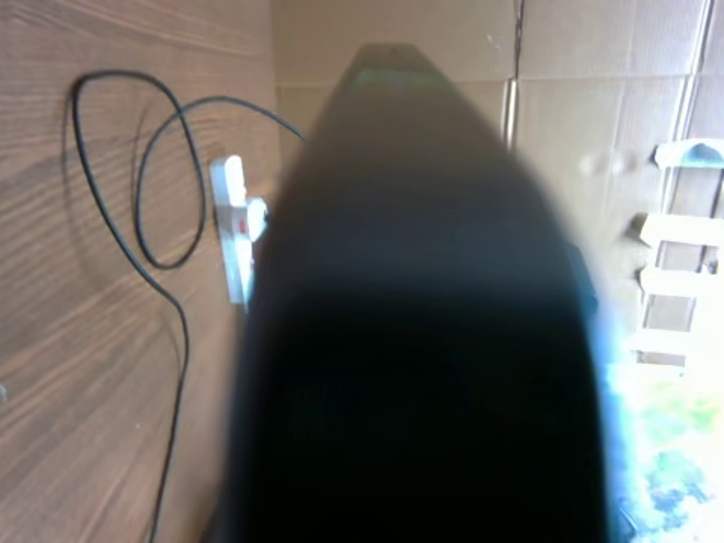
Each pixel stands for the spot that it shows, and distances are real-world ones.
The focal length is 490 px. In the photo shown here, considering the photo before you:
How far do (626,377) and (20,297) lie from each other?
1.126 meters

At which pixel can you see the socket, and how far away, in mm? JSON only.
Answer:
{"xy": [234, 227], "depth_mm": 638}

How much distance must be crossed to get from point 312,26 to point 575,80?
48.2cm

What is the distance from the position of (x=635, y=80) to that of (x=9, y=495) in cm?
102.1

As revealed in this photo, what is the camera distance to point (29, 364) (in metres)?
0.321

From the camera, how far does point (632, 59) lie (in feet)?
2.809

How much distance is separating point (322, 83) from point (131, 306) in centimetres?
63.1

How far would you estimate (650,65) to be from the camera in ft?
2.809

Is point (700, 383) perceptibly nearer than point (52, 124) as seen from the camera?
No

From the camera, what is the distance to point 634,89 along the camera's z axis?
0.871 m

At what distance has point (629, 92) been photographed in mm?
873

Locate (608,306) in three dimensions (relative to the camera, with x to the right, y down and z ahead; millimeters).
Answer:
(506, 73, 1017)

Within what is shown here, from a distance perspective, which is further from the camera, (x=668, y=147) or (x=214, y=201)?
(x=668, y=147)

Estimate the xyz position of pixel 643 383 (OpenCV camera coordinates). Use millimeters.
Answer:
(614, 245, 1079)

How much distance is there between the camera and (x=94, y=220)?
0.390 m

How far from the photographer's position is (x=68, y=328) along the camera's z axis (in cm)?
36.0

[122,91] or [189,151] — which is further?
[189,151]

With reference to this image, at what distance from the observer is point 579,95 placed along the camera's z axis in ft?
2.899
